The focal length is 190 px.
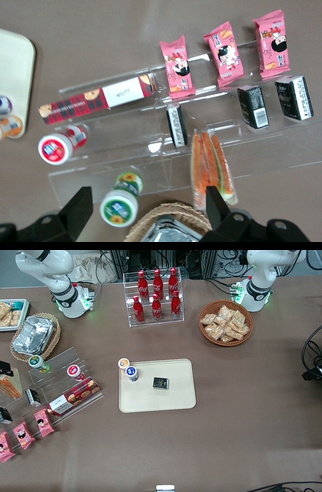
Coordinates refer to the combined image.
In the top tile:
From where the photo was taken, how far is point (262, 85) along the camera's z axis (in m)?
0.40

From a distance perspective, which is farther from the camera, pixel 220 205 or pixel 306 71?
pixel 306 71

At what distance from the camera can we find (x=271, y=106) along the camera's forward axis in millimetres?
430

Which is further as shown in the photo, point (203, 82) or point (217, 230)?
point (203, 82)

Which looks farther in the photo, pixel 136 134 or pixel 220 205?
pixel 136 134

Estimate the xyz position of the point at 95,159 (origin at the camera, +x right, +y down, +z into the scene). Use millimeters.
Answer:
(-179, 101, 513)

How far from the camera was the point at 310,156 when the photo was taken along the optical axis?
1.511ft

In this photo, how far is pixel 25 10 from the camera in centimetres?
46.4

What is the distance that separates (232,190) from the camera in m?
0.25

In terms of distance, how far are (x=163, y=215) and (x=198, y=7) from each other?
50.7 centimetres

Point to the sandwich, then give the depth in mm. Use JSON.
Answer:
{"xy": [211, 169], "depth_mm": 278}

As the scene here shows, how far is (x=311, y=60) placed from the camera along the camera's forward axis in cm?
44.4

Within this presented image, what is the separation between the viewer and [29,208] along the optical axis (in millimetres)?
574

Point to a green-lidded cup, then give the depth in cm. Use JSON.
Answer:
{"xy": [120, 205], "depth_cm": 28.9}

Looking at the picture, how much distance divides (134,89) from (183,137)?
132 millimetres

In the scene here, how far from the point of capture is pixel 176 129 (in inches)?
13.89

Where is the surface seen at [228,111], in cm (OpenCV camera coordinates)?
(16.2, -2.5, 47.6)

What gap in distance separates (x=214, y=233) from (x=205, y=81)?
423 mm

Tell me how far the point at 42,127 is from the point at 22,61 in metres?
0.18
